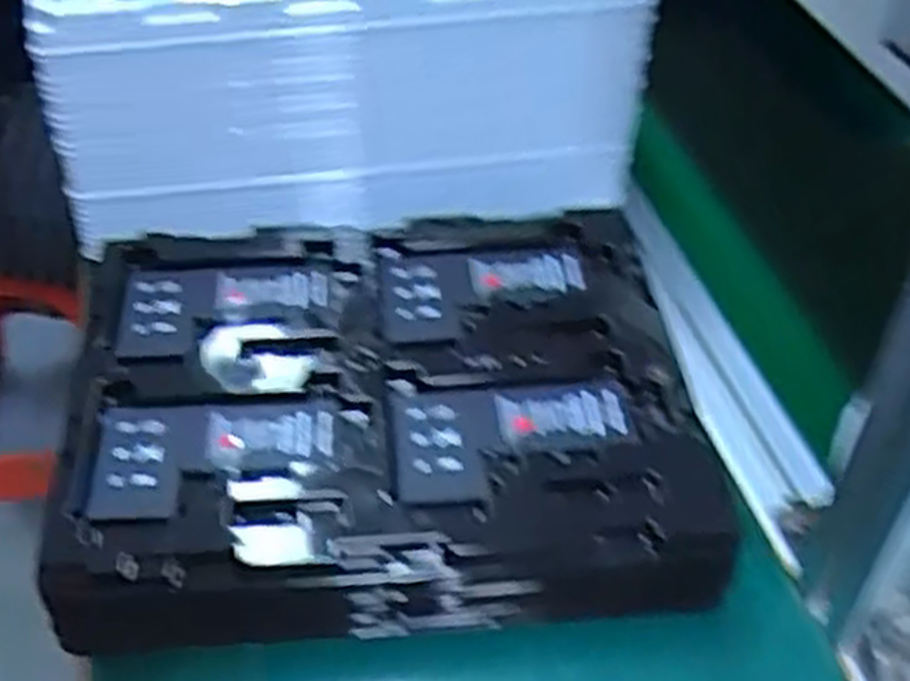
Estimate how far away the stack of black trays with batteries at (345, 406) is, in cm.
50.6
